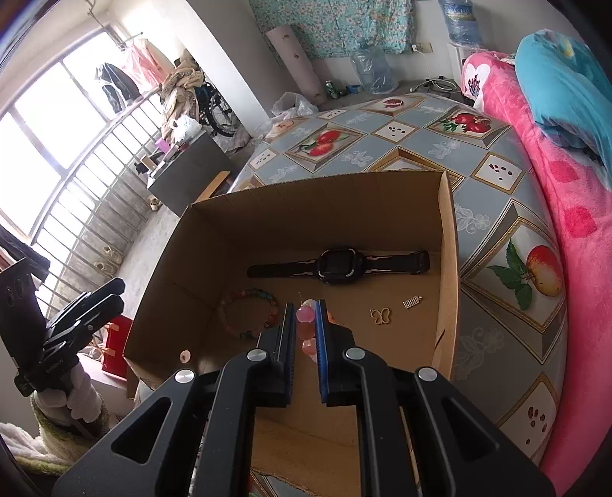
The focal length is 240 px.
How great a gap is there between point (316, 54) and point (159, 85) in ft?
5.27

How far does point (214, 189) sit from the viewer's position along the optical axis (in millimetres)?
1218

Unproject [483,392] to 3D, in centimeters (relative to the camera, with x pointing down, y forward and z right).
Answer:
(11.9, 12.9, 15.4)

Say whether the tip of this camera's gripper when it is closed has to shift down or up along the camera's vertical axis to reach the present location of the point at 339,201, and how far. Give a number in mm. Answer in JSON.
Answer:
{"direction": "up", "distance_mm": 84}

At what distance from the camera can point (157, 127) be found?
2.01m

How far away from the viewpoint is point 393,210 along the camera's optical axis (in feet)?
0.64

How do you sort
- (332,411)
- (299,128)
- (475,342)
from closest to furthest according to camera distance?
1. (475,342)
2. (332,411)
3. (299,128)

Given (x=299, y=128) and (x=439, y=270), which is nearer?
(x=439, y=270)

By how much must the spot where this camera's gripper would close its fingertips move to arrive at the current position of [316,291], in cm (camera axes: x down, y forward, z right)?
(0.7, 13.9, 1.4)

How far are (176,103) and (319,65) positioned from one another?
1.25 m

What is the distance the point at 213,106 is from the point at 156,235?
50.51 inches

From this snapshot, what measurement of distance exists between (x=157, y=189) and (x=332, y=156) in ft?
4.52

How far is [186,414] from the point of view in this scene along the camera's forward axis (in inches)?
1.98

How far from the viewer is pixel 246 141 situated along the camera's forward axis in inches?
70.21

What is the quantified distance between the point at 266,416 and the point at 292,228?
0.22 m

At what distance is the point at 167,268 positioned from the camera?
0.26m

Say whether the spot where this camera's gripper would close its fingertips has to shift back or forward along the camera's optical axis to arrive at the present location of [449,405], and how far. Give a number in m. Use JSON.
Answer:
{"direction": "back", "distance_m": 0.079}

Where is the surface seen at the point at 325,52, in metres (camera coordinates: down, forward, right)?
(-1.661, 1.416, 0.182)

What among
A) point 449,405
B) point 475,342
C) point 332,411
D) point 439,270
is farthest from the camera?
point 439,270

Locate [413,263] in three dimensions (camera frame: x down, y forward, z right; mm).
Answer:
(11, 227, 115)

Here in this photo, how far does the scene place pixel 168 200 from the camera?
4.540 ft

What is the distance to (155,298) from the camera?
9.38 inches

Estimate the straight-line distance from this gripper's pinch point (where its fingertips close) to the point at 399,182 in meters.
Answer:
0.12

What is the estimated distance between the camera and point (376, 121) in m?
0.41

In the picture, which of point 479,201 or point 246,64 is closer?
point 479,201

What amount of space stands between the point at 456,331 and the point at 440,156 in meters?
0.30

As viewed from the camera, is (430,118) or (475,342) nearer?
(475,342)
